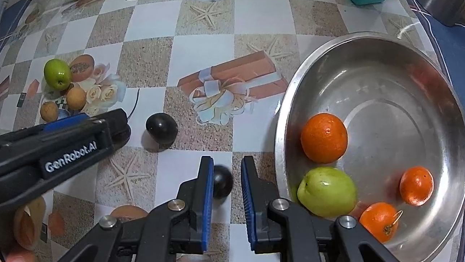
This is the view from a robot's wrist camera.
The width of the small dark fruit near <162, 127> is 29 millimetres.
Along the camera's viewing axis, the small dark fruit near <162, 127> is 175 millimetres out.
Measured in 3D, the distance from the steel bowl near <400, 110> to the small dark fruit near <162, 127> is 237 millimetres.
